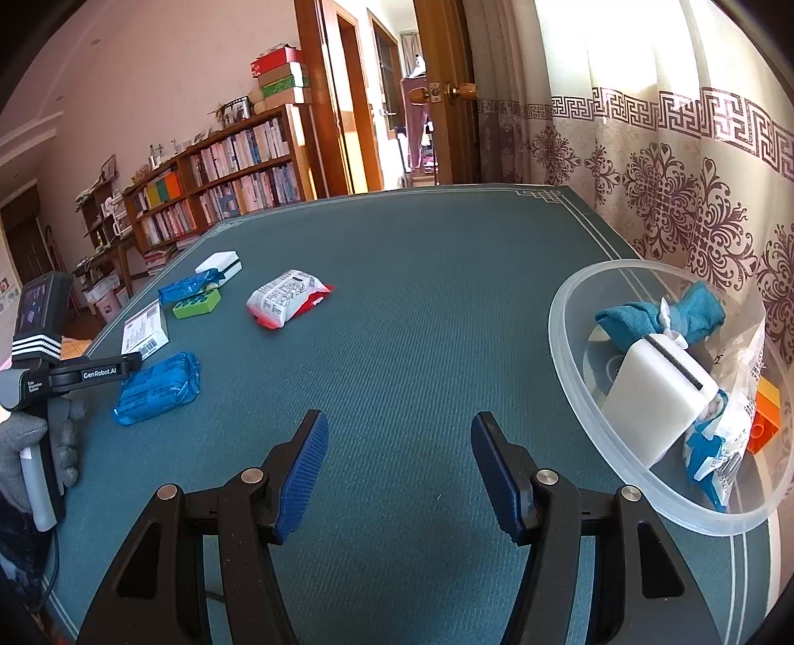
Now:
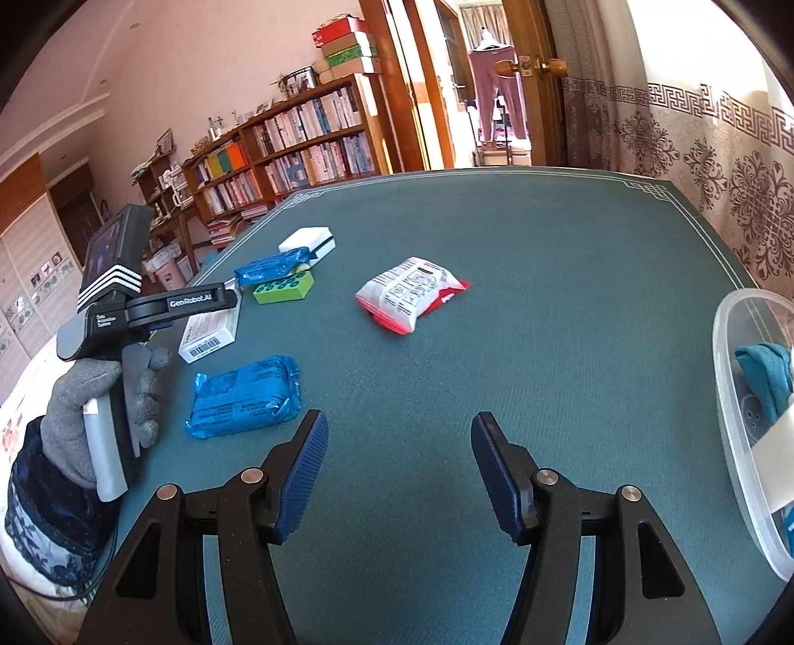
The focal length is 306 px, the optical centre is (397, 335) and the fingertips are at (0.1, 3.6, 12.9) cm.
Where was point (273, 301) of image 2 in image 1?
[188, 315]
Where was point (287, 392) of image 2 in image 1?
[187, 378]
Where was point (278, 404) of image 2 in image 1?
[179, 387]
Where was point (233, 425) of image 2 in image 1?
[147, 408]
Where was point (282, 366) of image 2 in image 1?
[186, 360]
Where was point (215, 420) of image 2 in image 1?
[134, 405]
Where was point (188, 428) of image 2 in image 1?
[116, 416]
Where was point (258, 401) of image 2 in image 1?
[165, 385]
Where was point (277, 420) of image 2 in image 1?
[179, 402]
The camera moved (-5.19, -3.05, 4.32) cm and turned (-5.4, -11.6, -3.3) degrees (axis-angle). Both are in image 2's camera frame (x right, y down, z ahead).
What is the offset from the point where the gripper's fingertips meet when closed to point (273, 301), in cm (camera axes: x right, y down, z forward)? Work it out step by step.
Match in image 1: (188, 315)
Lens distortion: too large to triangulate
Depth ≈ 29.5 cm
Right of the camera ≈ -12.7 cm
Down from the camera ≈ -3.5 cm
From the fingertips = (right, down, depth) - fingertips = (-12.7, -3.5, 29.5) - (0.1, 3.6, 12.9) = (-12.8, -7.1, 16.6) cm
Would the fingertips close on that exact spot? no
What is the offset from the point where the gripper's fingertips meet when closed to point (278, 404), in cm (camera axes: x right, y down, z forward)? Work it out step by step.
Match in image 1: (179, 387)
Lens distortion: too large to triangulate
Depth ≈ 17.7 cm
Right of the camera ≈ -7.4 cm
Down from the camera ≈ 4.3 cm
From the fingertips = (right, down, depth) - fingertips = (-7.4, 4.3, 17.7) - (0.1, 3.6, 12.9) = (-7.5, 0.7, 4.8) cm
Would the fingertips close on that exact spot? no
